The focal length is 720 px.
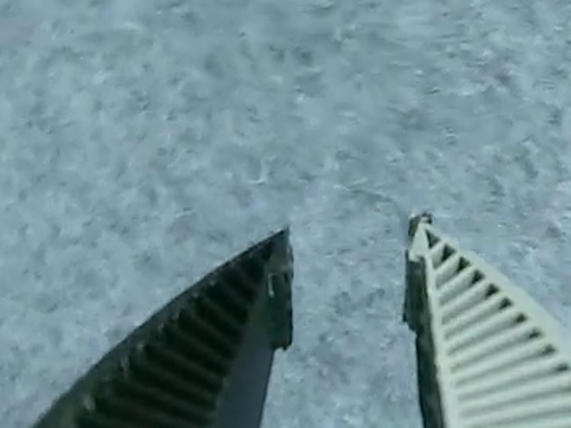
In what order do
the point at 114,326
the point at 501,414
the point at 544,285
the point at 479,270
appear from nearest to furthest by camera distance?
the point at 501,414
the point at 479,270
the point at 544,285
the point at 114,326

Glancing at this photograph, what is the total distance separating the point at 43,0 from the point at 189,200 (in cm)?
7.2

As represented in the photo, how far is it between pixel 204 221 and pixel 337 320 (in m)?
0.043

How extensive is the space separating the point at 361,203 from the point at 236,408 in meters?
0.089

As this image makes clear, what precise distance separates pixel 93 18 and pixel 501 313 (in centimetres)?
14.8

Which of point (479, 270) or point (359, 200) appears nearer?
point (479, 270)

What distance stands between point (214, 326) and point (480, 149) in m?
0.096

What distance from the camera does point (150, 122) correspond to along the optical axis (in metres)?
0.196

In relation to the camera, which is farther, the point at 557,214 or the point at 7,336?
the point at 7,336

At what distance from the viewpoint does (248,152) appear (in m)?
0.190

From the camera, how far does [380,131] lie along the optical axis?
0.183 meters

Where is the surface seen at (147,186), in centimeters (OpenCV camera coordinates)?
(-3.7, -0.8, 19.5)

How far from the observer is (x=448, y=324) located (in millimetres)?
100

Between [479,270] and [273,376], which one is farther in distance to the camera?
[273,376]

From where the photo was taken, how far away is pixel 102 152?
19.8 centimetres

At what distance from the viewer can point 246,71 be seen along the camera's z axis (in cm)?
19.1

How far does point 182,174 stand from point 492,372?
120 millimetres

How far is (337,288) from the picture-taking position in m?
0.183

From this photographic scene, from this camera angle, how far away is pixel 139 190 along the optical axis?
0.195 metres

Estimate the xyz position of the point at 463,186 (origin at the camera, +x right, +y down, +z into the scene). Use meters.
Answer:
(0.044, -0.007, 0.177)

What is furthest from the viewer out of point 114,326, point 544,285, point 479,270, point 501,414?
point 114,326

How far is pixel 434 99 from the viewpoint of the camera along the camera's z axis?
7.09 inches

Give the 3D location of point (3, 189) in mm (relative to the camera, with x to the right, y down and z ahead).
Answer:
(-77, -7, 204)
